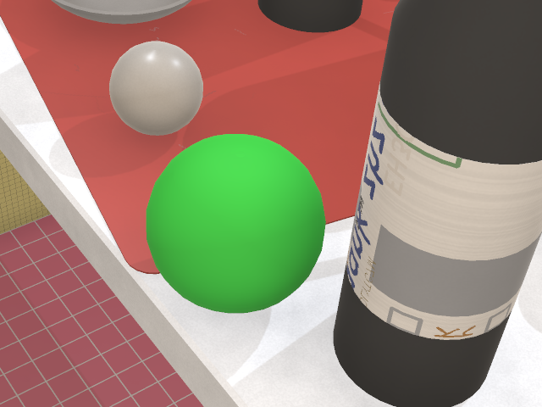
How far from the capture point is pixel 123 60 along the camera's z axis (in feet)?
1.340

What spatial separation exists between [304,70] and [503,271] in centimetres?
22.2

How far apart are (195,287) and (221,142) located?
0.052 metres

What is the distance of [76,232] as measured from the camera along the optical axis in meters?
0.405

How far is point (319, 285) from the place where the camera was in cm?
36.9

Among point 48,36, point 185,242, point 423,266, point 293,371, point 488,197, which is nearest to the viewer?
point 488,197

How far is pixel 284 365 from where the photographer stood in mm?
338

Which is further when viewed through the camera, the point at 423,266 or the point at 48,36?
the point at 48,36

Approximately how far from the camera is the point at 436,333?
0.981ft

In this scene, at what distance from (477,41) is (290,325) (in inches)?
6.12

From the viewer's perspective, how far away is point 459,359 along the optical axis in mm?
310

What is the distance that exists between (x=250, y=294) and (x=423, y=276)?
0.216 feet

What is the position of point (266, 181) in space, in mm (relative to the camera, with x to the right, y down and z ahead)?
(-2, -8, 315)

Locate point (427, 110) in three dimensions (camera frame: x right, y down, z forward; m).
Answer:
(0.042, -0.025, 0.249)

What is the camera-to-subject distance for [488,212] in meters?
0.263

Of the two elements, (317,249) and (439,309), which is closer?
(439,309)

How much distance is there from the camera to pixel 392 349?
1.019 feet
